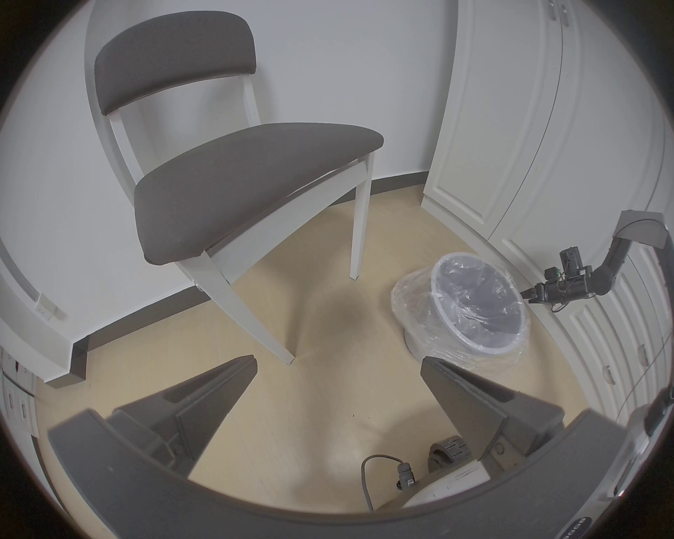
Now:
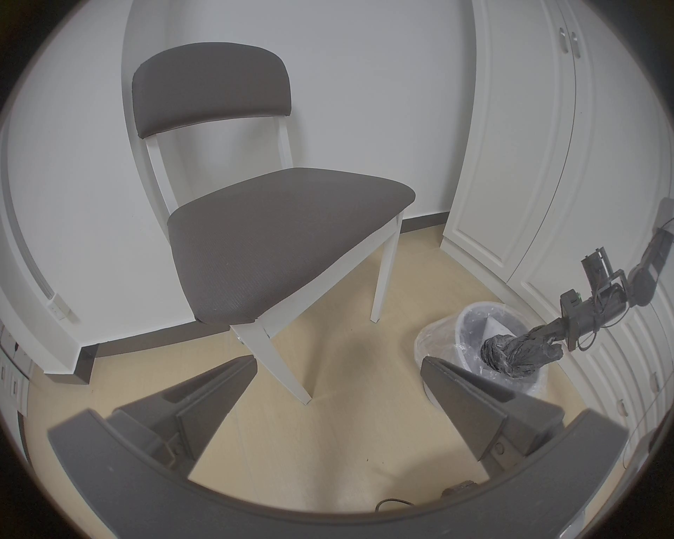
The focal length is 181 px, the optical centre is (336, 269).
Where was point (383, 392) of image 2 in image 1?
[365, 347]
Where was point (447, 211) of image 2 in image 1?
[427, 170]
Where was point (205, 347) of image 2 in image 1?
[188, 320]
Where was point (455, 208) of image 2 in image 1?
[434, 166]
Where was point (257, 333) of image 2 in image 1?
[214, 278]
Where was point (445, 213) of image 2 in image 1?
[426, 171]
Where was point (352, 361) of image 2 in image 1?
[332, 318]
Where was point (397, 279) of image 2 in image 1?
[376, 237]
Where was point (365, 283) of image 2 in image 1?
[344, 242]
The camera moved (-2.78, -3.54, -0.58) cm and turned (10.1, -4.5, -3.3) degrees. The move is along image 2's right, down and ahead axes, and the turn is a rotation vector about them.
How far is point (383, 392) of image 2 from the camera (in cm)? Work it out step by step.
In image 1: (365, 347)
Lens distortion: too large to triangulate
Depth ≈ 42.6 cm
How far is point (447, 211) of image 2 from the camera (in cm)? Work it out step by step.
In image 1: (427, 170)
Lens distortion: too large to triangulate
Depth ≈ 107.7 cm
